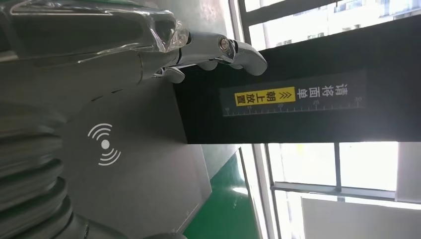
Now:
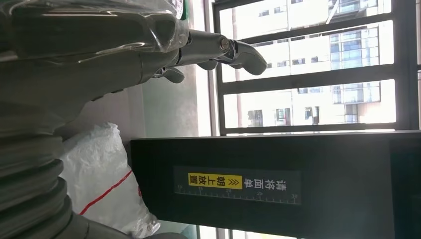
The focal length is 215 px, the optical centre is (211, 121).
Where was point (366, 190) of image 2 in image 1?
out of view
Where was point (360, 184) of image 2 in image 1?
out of view
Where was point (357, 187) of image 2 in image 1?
out of view
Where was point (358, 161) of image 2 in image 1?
out of view
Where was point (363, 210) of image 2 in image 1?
out of view
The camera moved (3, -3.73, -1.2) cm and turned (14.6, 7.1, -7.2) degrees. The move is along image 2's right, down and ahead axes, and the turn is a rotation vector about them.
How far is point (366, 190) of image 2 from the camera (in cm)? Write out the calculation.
In image 1: out of view, so can't triangulate
Estimated depth ≈ 25.1 cm
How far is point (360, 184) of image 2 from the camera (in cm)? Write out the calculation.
In image 1: out of view, so can't triangulate
Estimated depth ≈ 25.3 cm
